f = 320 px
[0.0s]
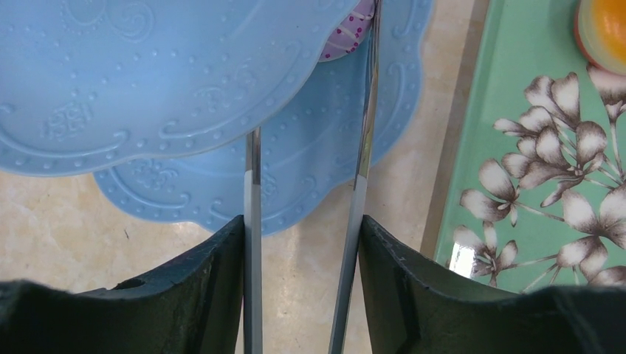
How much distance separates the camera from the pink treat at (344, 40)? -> about 170 mm
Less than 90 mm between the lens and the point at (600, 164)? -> no
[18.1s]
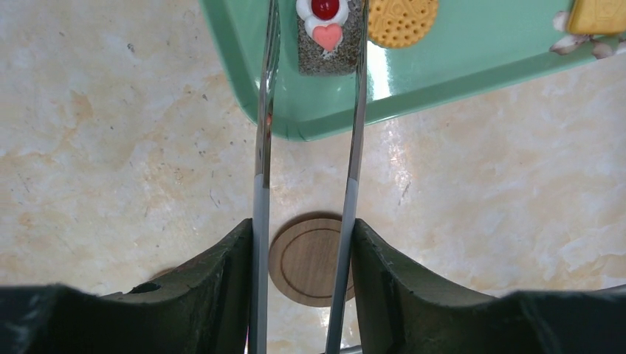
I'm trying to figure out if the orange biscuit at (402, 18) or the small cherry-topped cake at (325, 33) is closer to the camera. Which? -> the small cherry-topped cake
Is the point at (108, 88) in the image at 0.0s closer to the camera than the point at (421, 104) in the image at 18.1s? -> yes
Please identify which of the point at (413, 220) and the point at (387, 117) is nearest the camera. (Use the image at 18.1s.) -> the point at (387, 117)
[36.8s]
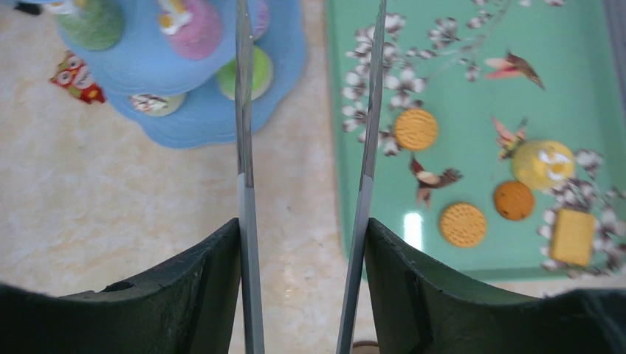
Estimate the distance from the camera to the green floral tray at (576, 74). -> about 362 mm
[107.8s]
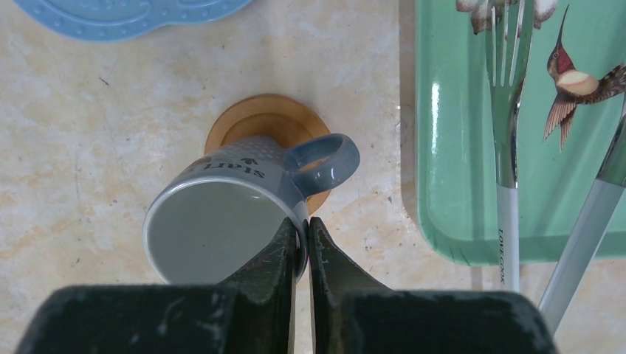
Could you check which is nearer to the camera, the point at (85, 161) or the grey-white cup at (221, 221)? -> the grey-white cup at (221, 221)
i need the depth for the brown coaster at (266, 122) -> about 207 mm
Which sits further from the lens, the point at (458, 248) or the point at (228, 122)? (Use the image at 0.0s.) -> the point at (458, 248)
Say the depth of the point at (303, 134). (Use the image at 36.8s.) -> about 387 mm
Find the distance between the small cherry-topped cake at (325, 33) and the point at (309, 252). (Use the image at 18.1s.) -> about 171 mm
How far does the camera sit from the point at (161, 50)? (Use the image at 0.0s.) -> about 115 mm
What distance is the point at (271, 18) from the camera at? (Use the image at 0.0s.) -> about 108 mm
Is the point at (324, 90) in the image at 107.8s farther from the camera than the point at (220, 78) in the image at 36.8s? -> no
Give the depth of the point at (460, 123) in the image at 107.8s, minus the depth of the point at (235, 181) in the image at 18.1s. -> -41 mm
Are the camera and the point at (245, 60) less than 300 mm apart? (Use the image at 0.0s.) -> yes
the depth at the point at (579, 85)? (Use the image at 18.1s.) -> about 227 mm
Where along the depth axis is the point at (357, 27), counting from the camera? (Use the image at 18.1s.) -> about 160 mm
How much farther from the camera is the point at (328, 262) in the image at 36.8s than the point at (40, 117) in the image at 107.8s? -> 150 mm
